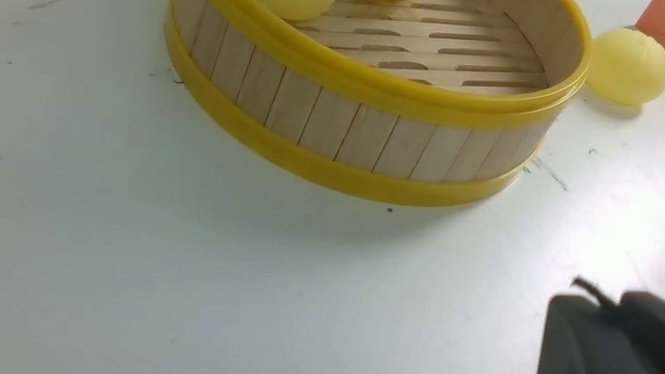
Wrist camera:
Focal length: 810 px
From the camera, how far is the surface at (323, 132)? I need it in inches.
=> 14.4in
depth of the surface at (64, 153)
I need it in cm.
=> 34.2cm
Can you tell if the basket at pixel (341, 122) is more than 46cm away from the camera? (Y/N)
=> N
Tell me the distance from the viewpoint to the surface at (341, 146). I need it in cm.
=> 37.0cm
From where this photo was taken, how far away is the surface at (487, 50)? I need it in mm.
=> 456mm
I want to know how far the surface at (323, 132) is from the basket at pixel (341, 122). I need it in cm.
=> 1.1cm
